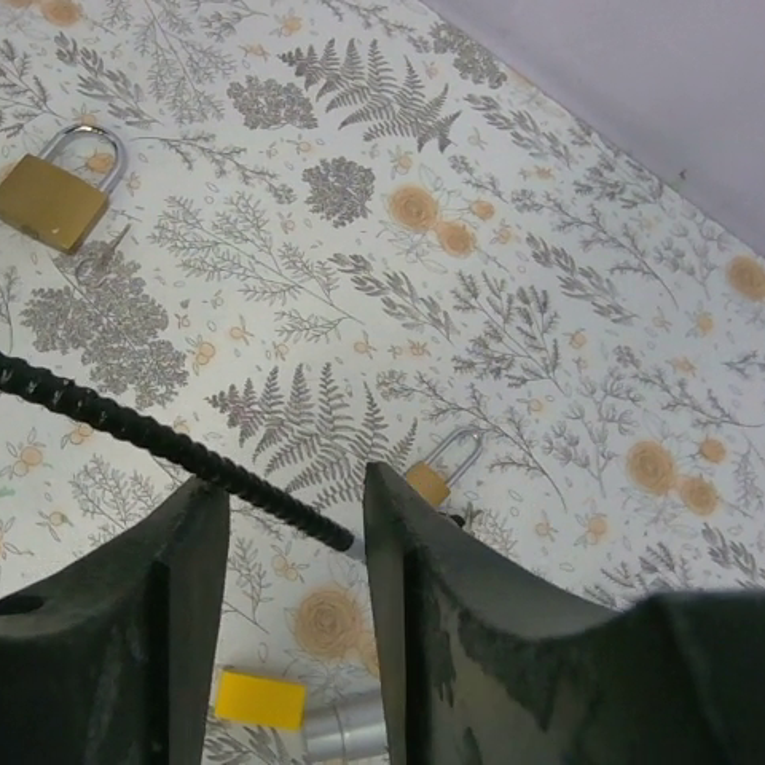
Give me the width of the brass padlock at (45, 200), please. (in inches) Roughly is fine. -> About 3 in across.
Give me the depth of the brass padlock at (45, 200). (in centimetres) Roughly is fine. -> About 47 cm from the camera.
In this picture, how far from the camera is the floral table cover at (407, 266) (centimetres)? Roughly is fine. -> 52 cm.
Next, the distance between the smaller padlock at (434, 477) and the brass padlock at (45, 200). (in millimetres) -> My estimate is 324 mm.
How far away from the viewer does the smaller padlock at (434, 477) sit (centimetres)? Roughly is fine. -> 46 cm or so.
